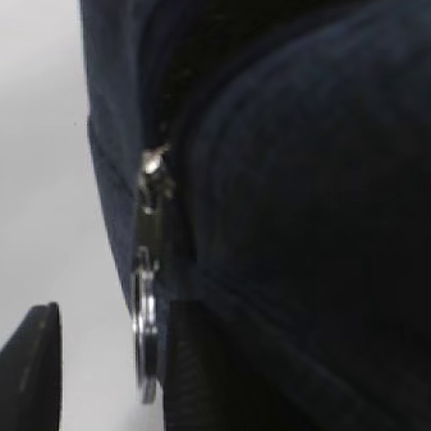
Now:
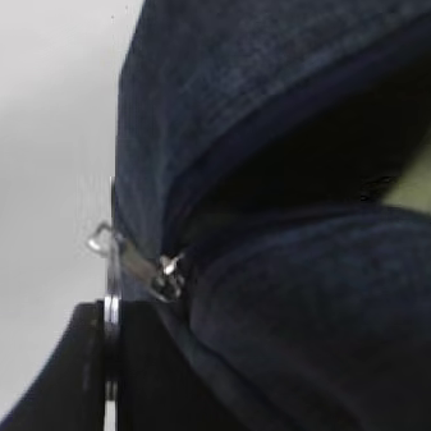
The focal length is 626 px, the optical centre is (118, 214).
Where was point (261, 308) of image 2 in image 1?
[289, 150]
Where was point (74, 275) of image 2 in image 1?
[63, 261]
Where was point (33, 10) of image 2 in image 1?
out of view
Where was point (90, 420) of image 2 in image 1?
on the gripper
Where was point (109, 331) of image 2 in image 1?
on the gripper
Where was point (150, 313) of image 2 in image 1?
on the gripper
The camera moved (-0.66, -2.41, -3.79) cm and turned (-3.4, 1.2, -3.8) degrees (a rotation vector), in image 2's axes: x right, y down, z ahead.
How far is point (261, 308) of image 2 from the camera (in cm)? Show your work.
Match in image 1: (289, 150)
Lens distortion: small
Without the rotation = (289, 150) rotated by (3.4, -1.2, 3.8) degrees = (281, 124)
Shift in y = 124 - 308 = -184 px
Pixels from centre = 124 - 214 = -90 px
Depth = (focal length * move down - pixels from centre * move ahead) / shift = (626 * (-2.41) - (-90) * (-3.79)) / (-184) = (-1508.66 - 341.1) / (-184) = -1849.76 / (-184) = 10.1 cm
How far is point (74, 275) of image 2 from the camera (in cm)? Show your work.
Match in image 1: (63, 261)
Lens distortion: small
Without the rotation = (63, 261) rotated by (3.4, -1.2, 3.8) degrees = (48, 220)
Shift in y = 220 - 275 = -55 px
Pixels from centre = 220 - 214 = 6 px
Depth = (focal length * move down - pixels from centre * move ahead) / shift = (626 * (-2.41) - 6 * (-3.79)) / (-55) = (-1508.66 - (-22.74)) / (-55) = -1485.92 / (-55) = 27.0 cm
